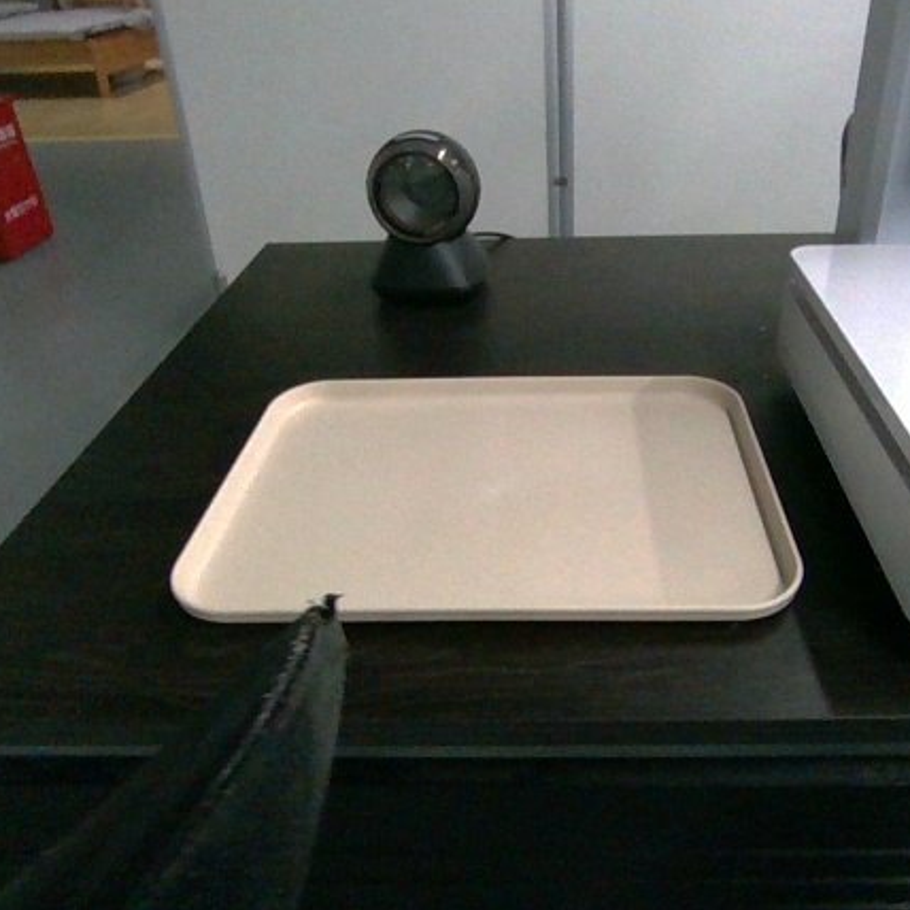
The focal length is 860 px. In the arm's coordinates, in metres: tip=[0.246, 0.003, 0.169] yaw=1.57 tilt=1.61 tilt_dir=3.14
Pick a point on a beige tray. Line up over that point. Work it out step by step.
Beige tray: pixel (490, 500)
Going straight down, the gripper lands: below the image
Gap right in the image ≈ -0.044 m
Gap up in the image ≈ 0.327 m
Image right, in the arm's axes = (cos(yaw), sin(yaw)) = (cos(1.57), sin(1.57)) = (0.001, 1.000)
Image up, in the arm's axes = (-sin(yaw), cos(yaw)) = (-1.000, 0.001)
Move = gap right × image right + gap up × image up = -0.044 × (0.001, 1.000) + 0.327 × (-1.000, 0.001) = (-0.327, -0.044) m
New position = tip + move = (0.246, 0.003) + (-0.327, -0.044) = (-0.081, -0.041) m
Length of the move = √((-0.327)² + (-0.044)²) = 0.330 m
Lined up before moving (within 0.02 m)? 0.330 ≥ 0.02, so no
